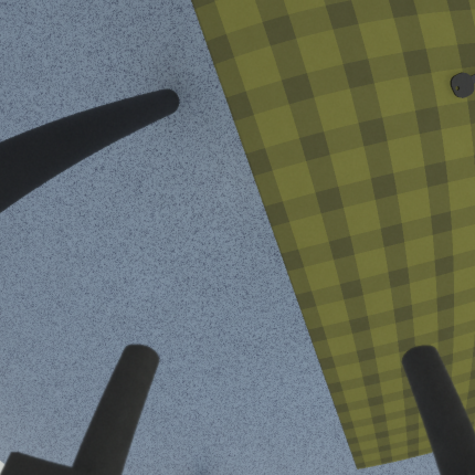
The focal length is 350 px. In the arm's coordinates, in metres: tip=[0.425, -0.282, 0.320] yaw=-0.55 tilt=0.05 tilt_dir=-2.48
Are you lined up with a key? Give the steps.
Key: pixel (467, 82)
Where the gripper would land: (286, 154)
Error right in the image ≈ 0.151 m
Error up in the image ≈ 0.077 m
Image right, in the arm's axes = (cos(yaw), sin(yaw)) = (cos(-0.55), sin(-0.55)) = (0.853, -0.523)
Image up, in the arm's axes = (-sin(yaw), cos(yaw)) = (0.523, 0.853)
Move = error right × image right + error up × image up = 0.151 × (0.853, -0.523) + 0.077 × (0.523, 0.853) = (0.169, -0.013) m
Target = tip + move = (0.425, -0.282) + (0.169, -0.013) = (0.594, -0.295) m
Length of the move = √(0.169² + (-0.013)²) = 0.169 m
Lined up (within 0.02 m)? 0.169 ≥ 0.02, so no
